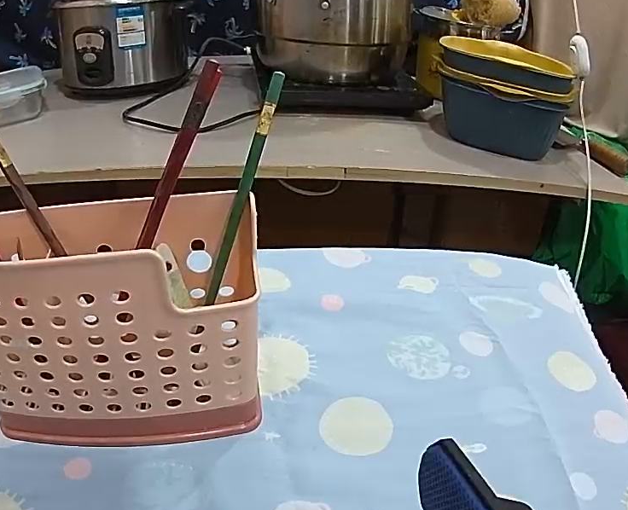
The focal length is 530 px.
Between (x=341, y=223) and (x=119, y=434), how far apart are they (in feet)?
1.85

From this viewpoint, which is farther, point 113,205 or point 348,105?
point 348,105

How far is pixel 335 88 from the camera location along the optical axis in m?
0.82

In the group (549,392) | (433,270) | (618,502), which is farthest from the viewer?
(433,270)

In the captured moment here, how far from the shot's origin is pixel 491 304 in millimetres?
478

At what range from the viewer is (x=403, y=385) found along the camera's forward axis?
1.257 feet

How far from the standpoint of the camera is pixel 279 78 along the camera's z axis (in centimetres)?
29.9

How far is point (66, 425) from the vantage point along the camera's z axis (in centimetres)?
30.6

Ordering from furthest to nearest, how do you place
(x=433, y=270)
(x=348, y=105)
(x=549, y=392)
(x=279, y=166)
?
(x=348, y=105) > (x=279, y=166) > (x=433, y=270) > (x=549, y=392)

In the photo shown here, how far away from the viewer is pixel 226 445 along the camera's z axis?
1.068ft

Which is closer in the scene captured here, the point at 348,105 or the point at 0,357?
the point at 0,357

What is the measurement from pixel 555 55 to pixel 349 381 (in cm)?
95.6

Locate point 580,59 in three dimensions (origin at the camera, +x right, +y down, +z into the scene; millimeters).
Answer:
(393, -281, 653)

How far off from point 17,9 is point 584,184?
122.1 centimetres

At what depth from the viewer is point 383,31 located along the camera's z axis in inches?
31.13

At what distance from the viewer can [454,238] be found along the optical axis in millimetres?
863

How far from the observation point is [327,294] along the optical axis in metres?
0.47

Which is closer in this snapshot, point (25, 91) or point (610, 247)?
point (25, 91)

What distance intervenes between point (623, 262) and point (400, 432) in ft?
2.32

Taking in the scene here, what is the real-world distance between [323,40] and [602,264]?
23.90 inches

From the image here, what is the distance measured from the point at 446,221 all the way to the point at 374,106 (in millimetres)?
216

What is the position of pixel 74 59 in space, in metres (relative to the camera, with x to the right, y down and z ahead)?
(-0.405, -0.358, 0.822)

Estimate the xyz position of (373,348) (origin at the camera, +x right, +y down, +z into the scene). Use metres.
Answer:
(0.048, 0.073, 0.415)
